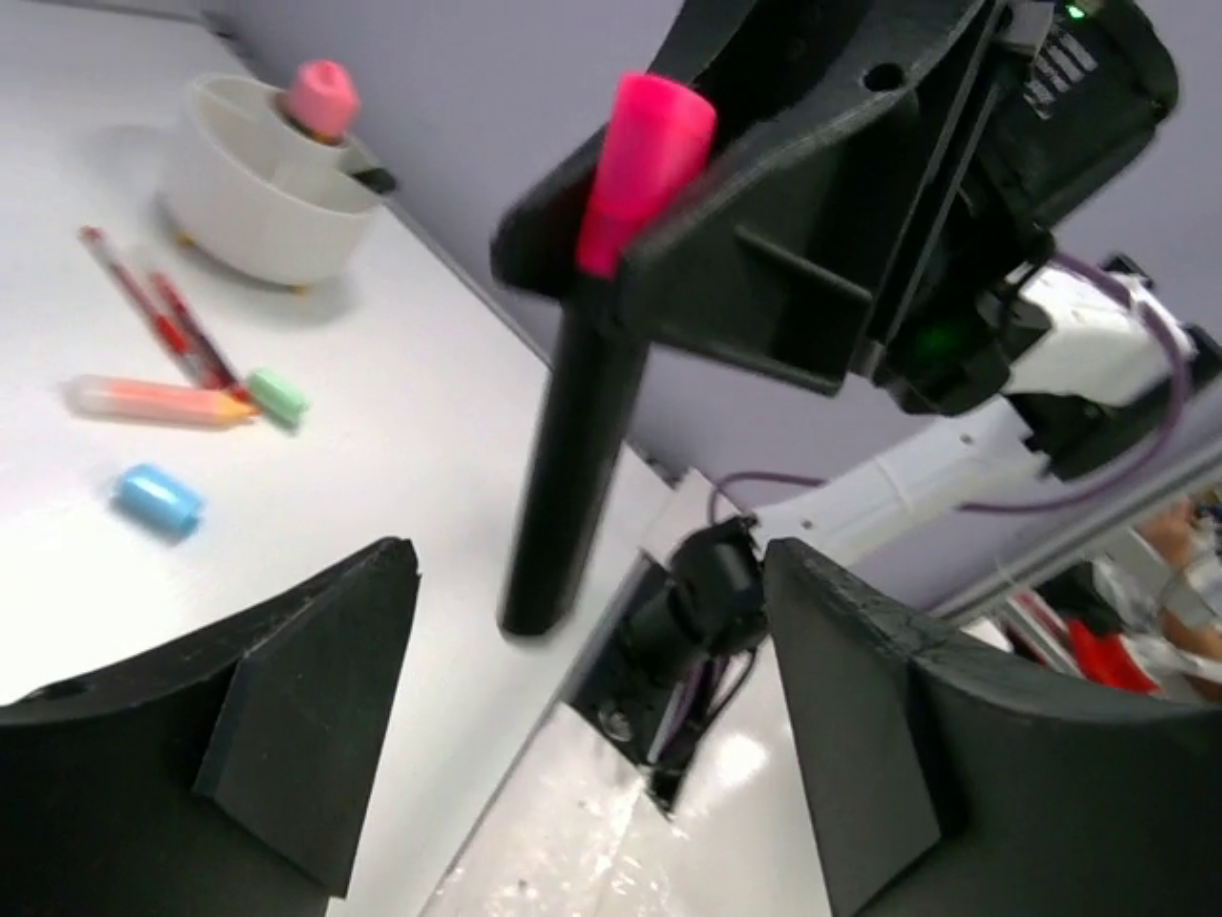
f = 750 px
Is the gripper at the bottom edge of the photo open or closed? Open
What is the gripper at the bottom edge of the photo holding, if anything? It isn't holding anything between its jaws.
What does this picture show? A robot arm holds a pink and black marker-like object above a white table with pens, small caps and a white container, while another gripper's dark jaws are in the foreground.
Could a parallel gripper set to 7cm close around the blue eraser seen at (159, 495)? Yes.
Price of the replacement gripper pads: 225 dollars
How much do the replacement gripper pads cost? 225 dollars
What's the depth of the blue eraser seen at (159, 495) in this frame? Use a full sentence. By my estimate, the blue eraser seen at (159, 495) is 41.1cm from the camera.
